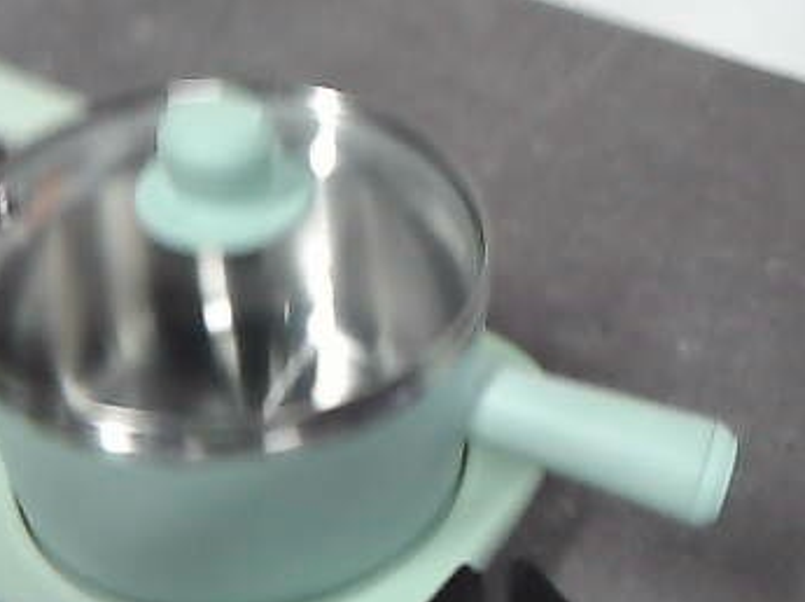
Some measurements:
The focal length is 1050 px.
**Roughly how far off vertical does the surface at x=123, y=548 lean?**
1 degree.

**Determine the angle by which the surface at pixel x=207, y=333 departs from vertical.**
40 degrees.

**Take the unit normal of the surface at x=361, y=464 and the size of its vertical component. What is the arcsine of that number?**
4 degrees.

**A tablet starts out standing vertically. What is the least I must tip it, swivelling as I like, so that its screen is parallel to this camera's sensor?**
43 degrees.

